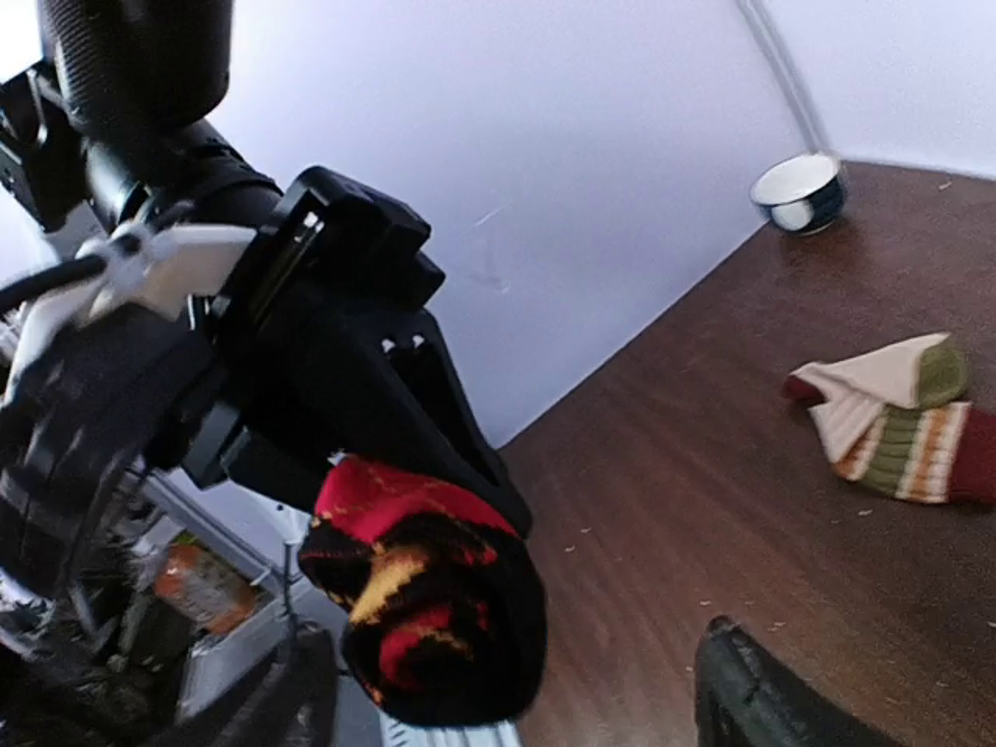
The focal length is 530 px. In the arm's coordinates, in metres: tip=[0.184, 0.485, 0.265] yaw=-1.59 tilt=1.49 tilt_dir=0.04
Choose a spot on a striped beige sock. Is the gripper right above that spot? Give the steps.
Striped beige sock: at (895, 420)
Going straight down, the gripper lands at: (514, 653)
Error right in the image ~ 0.166 m
Error up in the image ~ 0.197 m
Image right, in the arm's axes = (cos(yaw), sin(yaw)) = (cos(-1.59), sin(-1.59)) = (-0.019, -1.000)
Image up, in the arm's axes = (-sin(yaw), cos(yaw)) = (1.000, -0.019)
Move = error right * image right + error up * image up = 0.166 * (-0.019, -1.000) + 0.197 * (1.000, -0.019) = (0.194, -0.170) m
Goal = tip + move = (0.184, 0.485) + (0.194, -0.170) = (0.378, 0.315) m
Distance to move = sqrt(0.194**2 + (-0.170)**2) = 0.258 m
Lined up (within 0.02 m)? 0.258 >= 0.02, so no
